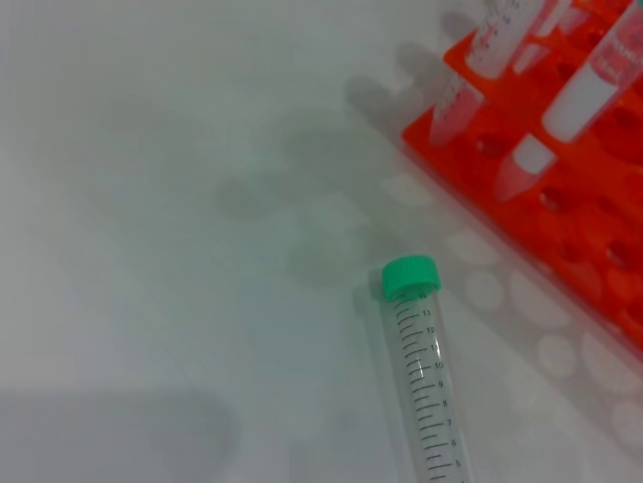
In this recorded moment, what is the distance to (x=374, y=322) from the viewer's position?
209 mm

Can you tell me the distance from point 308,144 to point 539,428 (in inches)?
5.11

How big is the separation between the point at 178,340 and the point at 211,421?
27 mm

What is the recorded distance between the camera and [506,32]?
0.628ft

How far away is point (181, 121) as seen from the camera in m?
0.23

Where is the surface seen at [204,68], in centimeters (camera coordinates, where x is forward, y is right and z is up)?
(24.1, -4.3, 6.9)

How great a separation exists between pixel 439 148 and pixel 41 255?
147 millimetres

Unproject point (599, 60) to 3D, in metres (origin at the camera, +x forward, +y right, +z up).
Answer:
(0.178, 0.082, 0.053)

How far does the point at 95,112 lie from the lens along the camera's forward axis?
0.724ft

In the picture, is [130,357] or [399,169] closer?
[130,357]

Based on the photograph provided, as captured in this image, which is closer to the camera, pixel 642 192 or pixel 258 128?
pixel 642 192

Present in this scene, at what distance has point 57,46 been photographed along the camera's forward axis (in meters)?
0.23

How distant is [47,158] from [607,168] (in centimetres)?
18.3

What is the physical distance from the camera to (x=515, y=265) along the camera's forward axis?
0.23 meters

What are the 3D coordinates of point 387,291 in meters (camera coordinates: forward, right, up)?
(0.208, 0.025, -0.016)

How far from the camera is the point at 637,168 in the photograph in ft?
0.65

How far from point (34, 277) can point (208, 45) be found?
0.12 m

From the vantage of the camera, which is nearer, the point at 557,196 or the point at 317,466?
the point at 317,466

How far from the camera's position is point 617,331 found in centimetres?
23.0

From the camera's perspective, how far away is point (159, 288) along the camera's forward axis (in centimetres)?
19.6

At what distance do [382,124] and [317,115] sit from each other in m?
0.03
